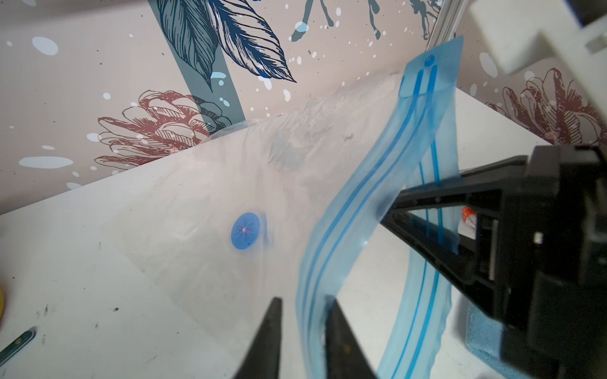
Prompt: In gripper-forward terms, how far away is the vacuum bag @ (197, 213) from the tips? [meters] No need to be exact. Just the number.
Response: 0.24

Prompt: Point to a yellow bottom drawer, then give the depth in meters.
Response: No yellow bottom drawer visible

